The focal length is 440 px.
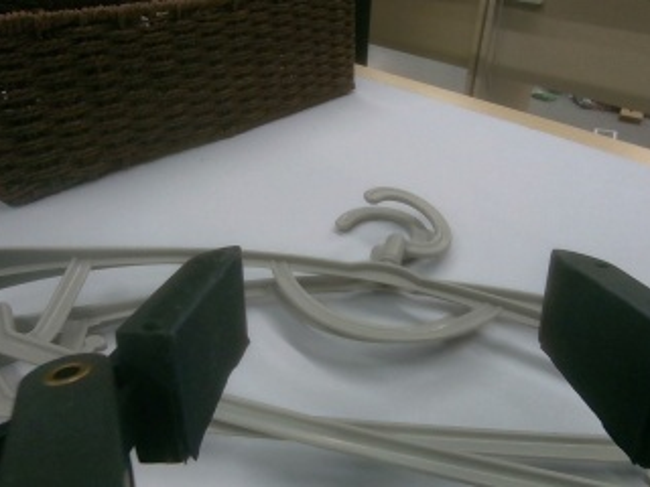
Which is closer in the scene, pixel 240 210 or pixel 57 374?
pixel 57 374

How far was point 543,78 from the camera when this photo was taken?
5.113 feet

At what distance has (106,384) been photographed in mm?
63

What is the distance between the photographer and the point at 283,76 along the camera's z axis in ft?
1.483

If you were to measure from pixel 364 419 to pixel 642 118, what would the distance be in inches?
99.89

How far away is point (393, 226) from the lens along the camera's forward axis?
1.033 ft

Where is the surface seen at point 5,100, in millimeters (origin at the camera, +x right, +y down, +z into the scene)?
(-218, -98, 314)

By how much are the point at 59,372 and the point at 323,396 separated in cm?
15.6

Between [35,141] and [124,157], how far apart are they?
0.063m

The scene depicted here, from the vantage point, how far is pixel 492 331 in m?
0.235

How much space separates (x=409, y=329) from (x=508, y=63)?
5.578 ft

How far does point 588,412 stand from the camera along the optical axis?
19.4cm

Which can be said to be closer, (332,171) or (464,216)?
(464,216)

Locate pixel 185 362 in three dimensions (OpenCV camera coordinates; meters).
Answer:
(-0.022, 0.019, 0.071)

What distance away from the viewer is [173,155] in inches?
16.11

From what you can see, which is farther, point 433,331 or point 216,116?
point 216,116

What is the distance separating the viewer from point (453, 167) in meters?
0.385

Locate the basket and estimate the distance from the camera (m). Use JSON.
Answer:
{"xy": [147, 82], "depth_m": 0.367}
